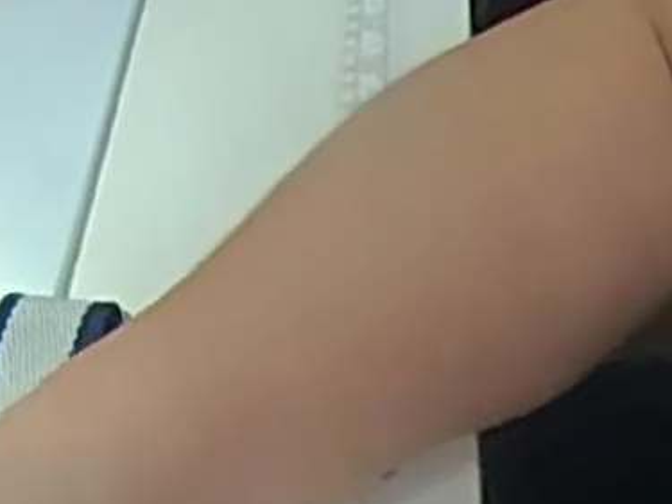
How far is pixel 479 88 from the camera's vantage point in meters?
0.325

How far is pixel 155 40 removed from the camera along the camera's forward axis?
1.562 feet

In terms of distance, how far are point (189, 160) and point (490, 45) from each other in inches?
8.16

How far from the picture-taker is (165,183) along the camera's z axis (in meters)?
0.526

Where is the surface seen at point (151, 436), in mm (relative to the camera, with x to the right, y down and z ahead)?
(-38, 37, 274)

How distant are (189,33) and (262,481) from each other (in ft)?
0.776

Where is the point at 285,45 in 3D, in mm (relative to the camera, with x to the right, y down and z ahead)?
(-19, -79, 518)

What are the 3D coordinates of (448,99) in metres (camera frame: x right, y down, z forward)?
(0.026, -0.036, 0.324)

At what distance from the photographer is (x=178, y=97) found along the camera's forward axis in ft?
1.644

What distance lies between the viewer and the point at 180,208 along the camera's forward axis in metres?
0.539

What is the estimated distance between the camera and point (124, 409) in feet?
0.899

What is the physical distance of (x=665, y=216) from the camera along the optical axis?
1.081 feet

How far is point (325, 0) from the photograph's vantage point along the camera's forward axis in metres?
0.517

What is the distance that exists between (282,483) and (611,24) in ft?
0.451

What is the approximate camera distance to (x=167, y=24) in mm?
477
